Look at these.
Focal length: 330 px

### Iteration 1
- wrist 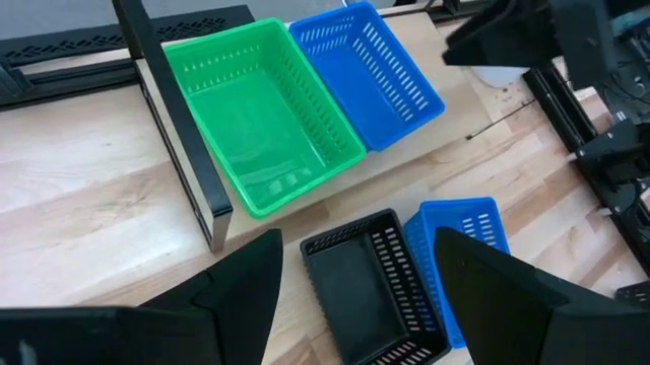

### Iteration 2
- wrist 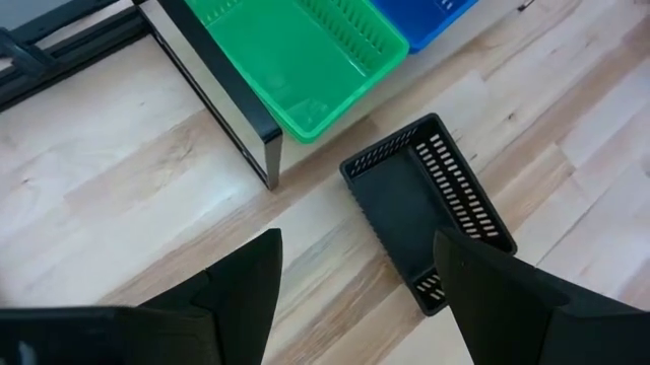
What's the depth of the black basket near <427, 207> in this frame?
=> 0.360 metres
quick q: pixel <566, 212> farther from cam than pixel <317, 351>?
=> yes
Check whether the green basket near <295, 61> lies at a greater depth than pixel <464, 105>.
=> no
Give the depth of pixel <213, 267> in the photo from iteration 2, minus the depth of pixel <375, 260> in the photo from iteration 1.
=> -0.314 metres
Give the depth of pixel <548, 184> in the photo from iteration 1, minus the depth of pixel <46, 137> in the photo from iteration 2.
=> 0.245 metres
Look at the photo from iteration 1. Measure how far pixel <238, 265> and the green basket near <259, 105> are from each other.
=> 0.277 metres
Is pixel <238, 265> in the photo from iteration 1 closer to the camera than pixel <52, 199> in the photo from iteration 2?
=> yes
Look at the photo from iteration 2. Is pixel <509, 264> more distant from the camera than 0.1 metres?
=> no
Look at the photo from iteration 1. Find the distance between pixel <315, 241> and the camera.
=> 0.330 metres
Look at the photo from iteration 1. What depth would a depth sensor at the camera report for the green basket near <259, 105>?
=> 0.331 metres
